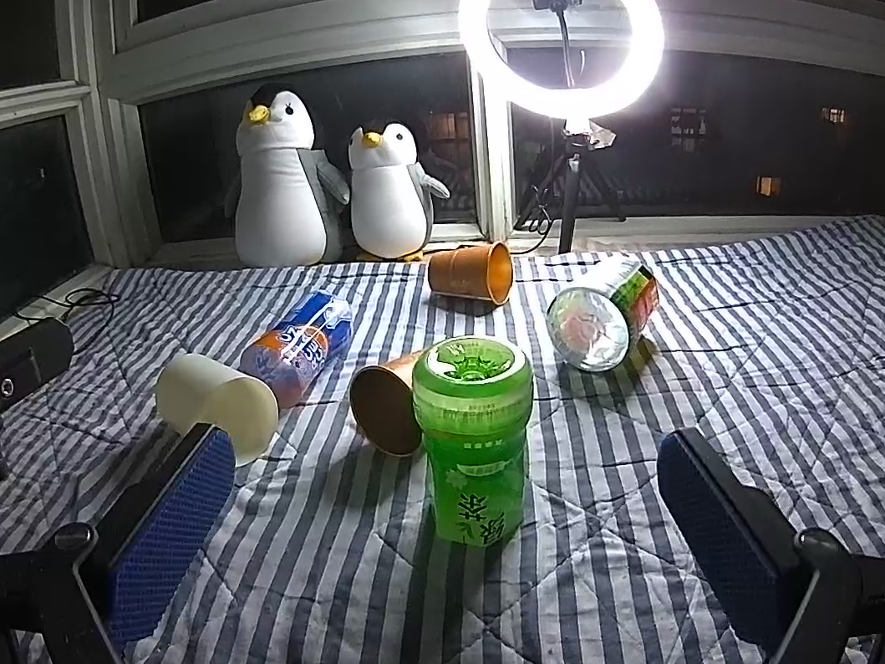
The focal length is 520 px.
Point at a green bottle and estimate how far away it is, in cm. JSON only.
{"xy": [473, 437], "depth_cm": 25.4}
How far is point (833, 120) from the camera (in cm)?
72.2
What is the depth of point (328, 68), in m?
0.786
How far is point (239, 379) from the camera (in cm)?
36.1
